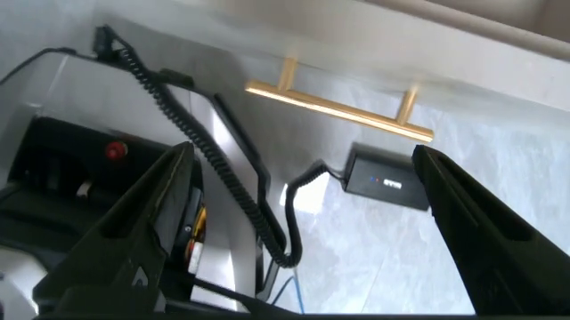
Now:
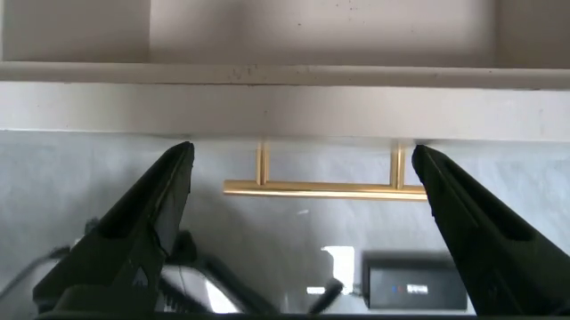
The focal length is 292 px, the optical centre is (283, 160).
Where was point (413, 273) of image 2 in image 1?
[393, 170]
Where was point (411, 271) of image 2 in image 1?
[391, 168]
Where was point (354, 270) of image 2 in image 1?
[341, 156]
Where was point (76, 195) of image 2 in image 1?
[78, 19]
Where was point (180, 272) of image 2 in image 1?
[189, 93]
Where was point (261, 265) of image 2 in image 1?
[256, 132]
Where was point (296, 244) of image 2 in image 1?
[293, 120]
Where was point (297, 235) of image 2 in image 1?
[297, 111]
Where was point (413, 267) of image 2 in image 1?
[395, 165]
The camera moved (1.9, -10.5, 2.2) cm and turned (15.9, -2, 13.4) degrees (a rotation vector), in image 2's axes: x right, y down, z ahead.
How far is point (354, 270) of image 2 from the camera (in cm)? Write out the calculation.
Same point in image 1: (341, 156)
Lens distortion: small
Without the rotation = (341, 156) rotated by (-15.9, 2, -13.4) degrees = (361, 223)
Disparity in y = 223 − 270 = -47 px
Pixels from centre = 223 − 160 = 63 px
Depth = (focal length × move down − pixels from centre × move ahead) ÷ disparity = (292 × (-10.5) − 63 × 2.2) ÷ (-47) = (-3066 − 138.6) ÷ (-47) = -3204.6 ÷ (-47) = 68.2 cm
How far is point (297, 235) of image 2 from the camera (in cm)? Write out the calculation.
Same point in image 1: (297, 111)
Lens distortion: small
Without the rotation = (297, 111) rotated by (-15.9, 2, -13.4) degrees = (305, 189)
Disparity in y = 189 − 235 = -46 px
Pixels from centre = 189 − 160 = 29 px
Depth = (focal length × move down − pixels from centre × move ahead) ÷ disparity = (292 × (-10.5) − 29 × 2.2) ÷ (-46) = (-3066 − 63.8) ÷ (-46) = -3129.8 ÷ (-46) = 68.0 cm
